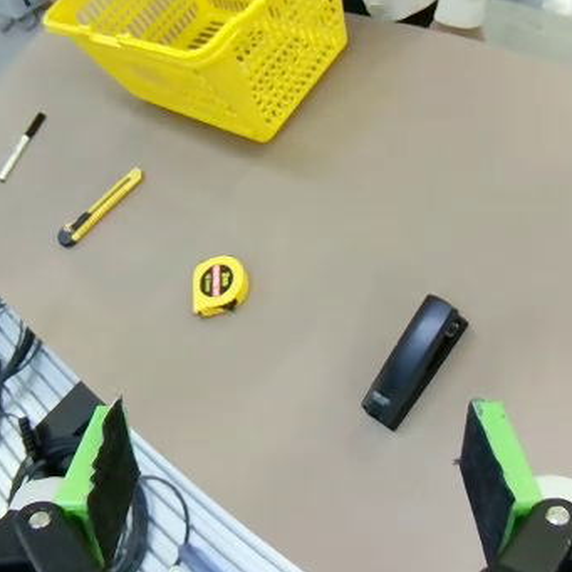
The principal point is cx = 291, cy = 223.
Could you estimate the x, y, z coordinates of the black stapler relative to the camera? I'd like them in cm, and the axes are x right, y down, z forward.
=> (12.1, 8.1, 49.0)
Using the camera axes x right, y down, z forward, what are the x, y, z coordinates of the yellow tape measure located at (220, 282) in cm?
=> (-7.3, 5.8, 63.2)
